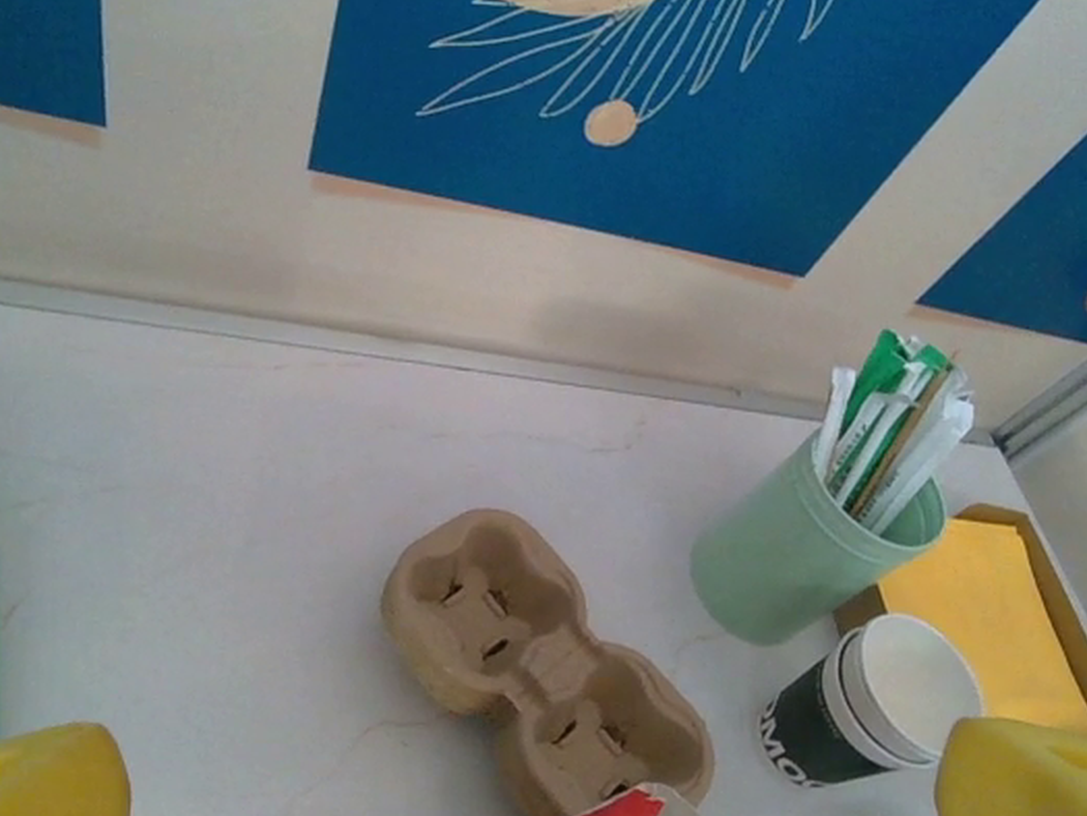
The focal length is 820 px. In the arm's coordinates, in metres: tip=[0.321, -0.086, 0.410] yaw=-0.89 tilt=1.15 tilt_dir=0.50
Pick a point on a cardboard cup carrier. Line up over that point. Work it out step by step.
Cardboard cup carrier: pixel (535, 659)
Spot straight below the gripper: below the picture
Gap right in the picture ≈ 0.124 m
Gap up in the picture ≈ 0.166 m
Picture right, in the arm's axes = (cos(yaw), sin(yaw)) = (cos(-0.89), sin(-0.89)) = (0.629, -0.777)
Picture up, in the arm's axes = (-sin(yaw), cos(yaw)) = (0.777, 0.629)
Move = gap right × picture right + gap up × picture up = 0.124 × (0.629, -0.777) + 0.166 × (0.777, 0.629) = (0.207, 0.008) m
Target = tip + move = (0.321, -0.086) + (0.207, 0.008) = (0.528, -0.078) m
Distance to move = √(0.207² + 0.008²) = 0.207 m
Lined up before the move (within 0.02 m)? 0.207 ≥ 0.02, so no
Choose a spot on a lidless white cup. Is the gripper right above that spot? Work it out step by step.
Lidless white cup: pixel (880, 701)
Spot straight below the gripper: below the picture
Gap right in the picture ≈ 0.316 m
Gap up in the picture ≈ 0.147 m
Picture right, in the arm's axes = (cos(yaw), sin(yaw)) = (cos(-0.89), sin(-0.89)) = (0.629, -0.777)
Picture up, in the arm's axes = (-sin(yaw), cos(yaw)) = (0.777, 0.629)
Move = gap right × picture right + gap up × picture up = 0.316 × (0.629, -0.777) + 0.147 × (0.777, 0.629) = (0.313, -0.153) m
Target = tip + move = (0.321, -0.086) + (0.313, -0.153) = (0.634, -0.239) m
Distance to move = √(0.313² + (-0.153)²) = 0.348 m
Lined up (within 0.02 m)? 0.348 ≥ 0.02, so no
